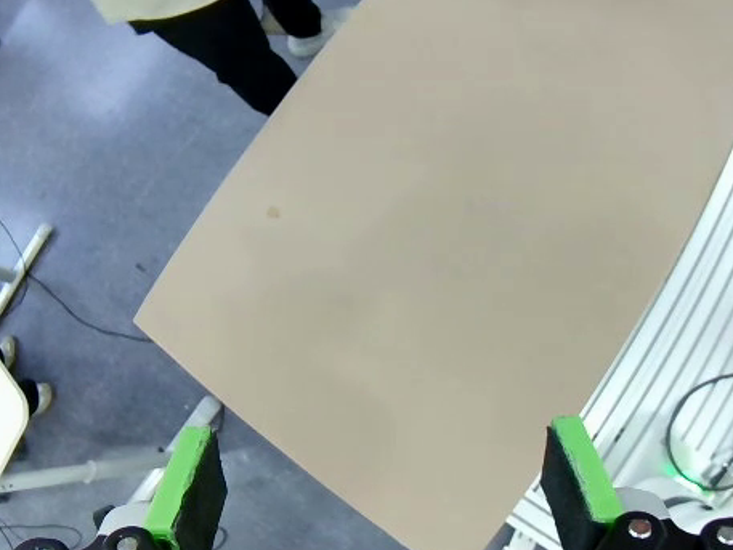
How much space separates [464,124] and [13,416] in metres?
0.887

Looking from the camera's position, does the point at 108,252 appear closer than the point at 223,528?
No

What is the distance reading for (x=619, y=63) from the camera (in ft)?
2.456

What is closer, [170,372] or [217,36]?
[217,36]

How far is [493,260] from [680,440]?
400mm

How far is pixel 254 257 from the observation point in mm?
819

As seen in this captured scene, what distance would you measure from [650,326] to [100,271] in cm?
179.7

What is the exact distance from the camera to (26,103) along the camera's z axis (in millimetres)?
2242

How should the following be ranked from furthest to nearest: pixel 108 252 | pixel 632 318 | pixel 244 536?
pixel 108 252, pixel 244 536, pixel 632 318

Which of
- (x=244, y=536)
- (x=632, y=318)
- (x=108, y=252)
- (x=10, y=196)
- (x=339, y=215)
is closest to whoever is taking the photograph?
(x=632, y=318)

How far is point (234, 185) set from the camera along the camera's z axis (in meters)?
0.850

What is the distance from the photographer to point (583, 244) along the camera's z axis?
71.3 cm

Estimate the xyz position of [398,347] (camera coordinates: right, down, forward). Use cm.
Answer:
(4.1, 9.3, 74.5)

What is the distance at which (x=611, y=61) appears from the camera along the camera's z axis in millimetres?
752

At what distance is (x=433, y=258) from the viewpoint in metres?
0.756

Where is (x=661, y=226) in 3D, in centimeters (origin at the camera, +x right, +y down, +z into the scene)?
(38.3, -6.3, 69.2)

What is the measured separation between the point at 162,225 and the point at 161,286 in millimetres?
1151

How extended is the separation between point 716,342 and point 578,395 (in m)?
0.290

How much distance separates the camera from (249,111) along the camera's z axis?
1921mm

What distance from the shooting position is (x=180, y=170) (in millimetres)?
1943

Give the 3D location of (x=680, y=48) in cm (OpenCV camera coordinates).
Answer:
(46.3, -33.5, 73.1)

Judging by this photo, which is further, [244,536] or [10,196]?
[10,196]

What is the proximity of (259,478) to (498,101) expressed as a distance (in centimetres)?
133.8
